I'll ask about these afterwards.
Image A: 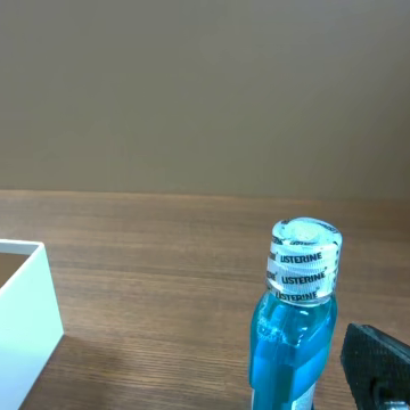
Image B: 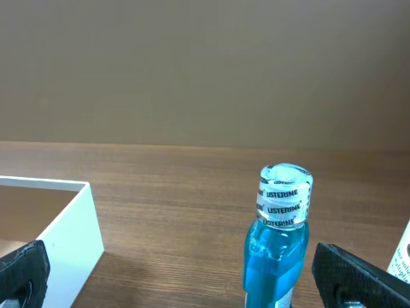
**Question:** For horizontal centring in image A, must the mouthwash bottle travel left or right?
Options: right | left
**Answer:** left

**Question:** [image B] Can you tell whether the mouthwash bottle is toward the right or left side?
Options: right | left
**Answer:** right

